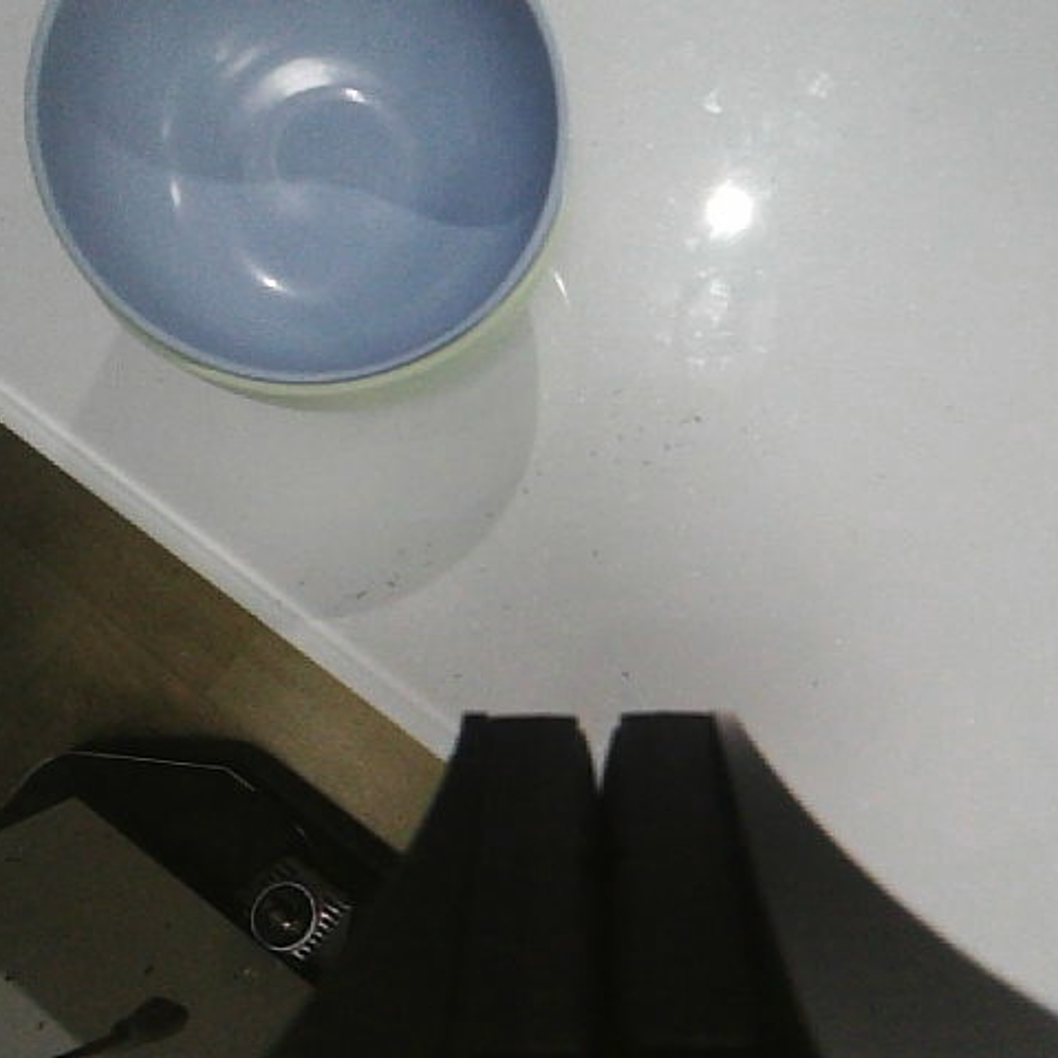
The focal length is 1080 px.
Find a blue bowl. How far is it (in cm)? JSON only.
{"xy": [294, 179], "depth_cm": 33.7}
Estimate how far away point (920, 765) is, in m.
0.304
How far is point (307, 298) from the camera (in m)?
0.329
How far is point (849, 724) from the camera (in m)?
0.307
